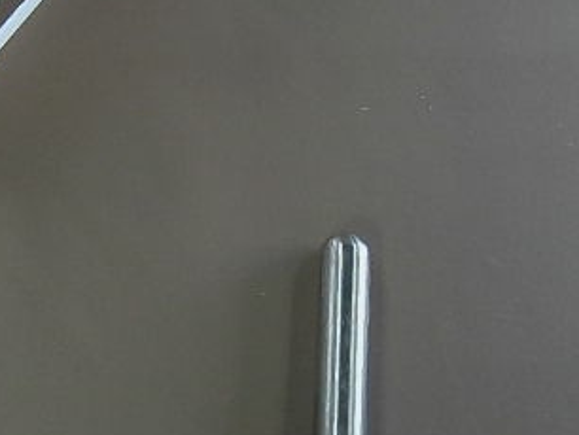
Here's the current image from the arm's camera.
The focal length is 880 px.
What's the range from the camera to pixel (523, 424)? Give it in cm.
44 cm
Tell me how far into the scene pixel (335, 78) sits, measured from the camera. Give it in cm.
47 cm
Depth reading at pixel (152, 430)? Give it in cm.
41 cm
distance from camera to pixel (460, 271)? Give it in cm.
46 cm
